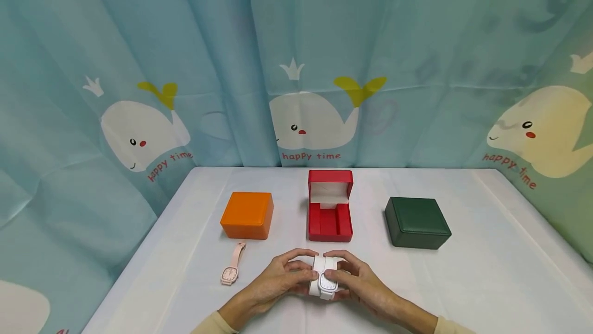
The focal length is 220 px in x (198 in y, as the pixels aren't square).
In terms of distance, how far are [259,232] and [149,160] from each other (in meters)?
0.418

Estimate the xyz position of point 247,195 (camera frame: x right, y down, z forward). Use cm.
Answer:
(-12.5, 8.1, 54.8)

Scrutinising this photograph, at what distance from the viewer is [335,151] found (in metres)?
0.664

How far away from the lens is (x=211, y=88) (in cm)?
53.6

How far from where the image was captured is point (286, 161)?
0.713m

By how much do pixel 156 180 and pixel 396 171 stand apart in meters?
0.753

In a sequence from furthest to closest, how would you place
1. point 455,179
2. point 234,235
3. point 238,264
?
point 455,179 → point 234,235 → point 238,264

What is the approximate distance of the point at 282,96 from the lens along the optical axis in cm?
52.2

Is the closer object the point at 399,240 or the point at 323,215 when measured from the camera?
the point at 399,240

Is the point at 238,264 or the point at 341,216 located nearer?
the point at 238,264

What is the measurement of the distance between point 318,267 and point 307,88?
416mm

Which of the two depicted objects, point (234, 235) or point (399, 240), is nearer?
point (399, 240)

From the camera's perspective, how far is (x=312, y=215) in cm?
53.9

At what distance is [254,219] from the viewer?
49.6 centimetres

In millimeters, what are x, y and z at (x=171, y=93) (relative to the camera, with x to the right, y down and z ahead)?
(-318, -206, 556)

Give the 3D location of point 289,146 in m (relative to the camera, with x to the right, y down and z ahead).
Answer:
(-0.022, -0.064, 0.653)

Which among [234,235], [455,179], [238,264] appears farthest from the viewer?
[455,179]

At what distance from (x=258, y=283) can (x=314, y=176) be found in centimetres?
25.4

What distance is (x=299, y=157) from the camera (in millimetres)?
694

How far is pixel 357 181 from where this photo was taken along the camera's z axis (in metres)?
0.681

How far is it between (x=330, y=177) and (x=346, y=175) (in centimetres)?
3.7

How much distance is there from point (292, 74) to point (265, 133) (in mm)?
202

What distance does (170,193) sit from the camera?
732 millimetres
